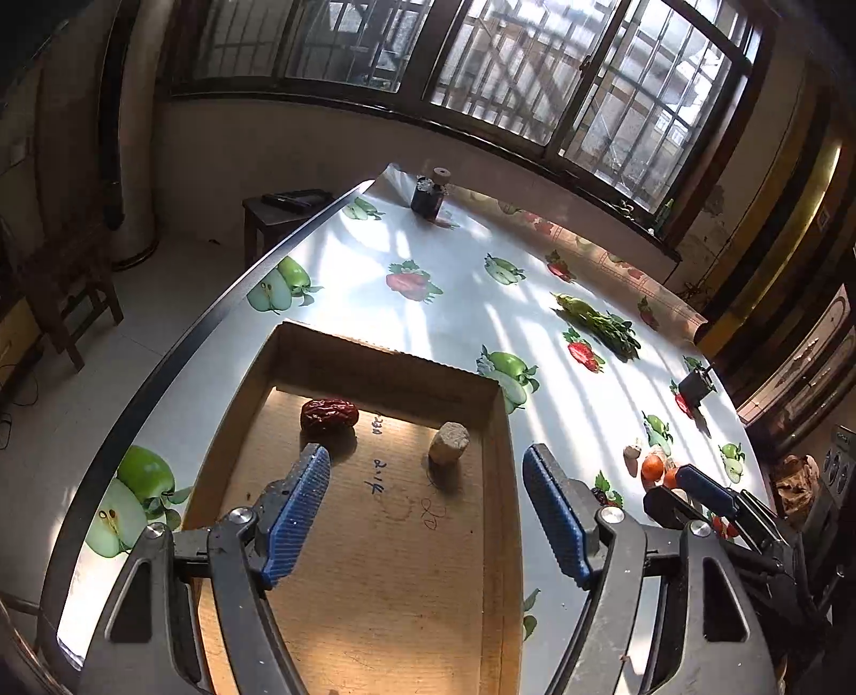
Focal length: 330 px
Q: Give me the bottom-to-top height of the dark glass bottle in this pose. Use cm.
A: 8.9cm
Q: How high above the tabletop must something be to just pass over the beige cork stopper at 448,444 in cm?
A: 3.4cm
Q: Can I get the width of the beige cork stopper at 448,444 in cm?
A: 2.5cm
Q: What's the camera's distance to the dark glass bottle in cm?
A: 54.9cm
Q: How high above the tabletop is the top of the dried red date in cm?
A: 3.1cm
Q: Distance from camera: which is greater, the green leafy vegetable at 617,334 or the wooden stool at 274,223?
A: the wooden stool
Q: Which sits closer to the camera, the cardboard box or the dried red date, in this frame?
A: the cardboard box
